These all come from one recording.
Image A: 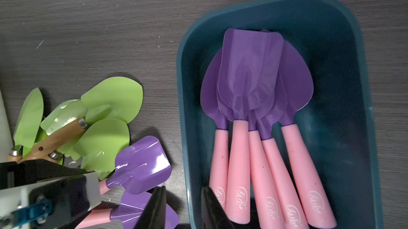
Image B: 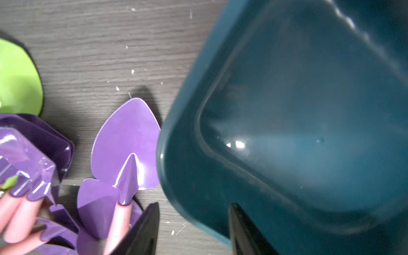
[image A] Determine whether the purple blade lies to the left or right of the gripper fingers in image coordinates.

Left

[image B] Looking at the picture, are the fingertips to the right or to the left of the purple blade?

Right

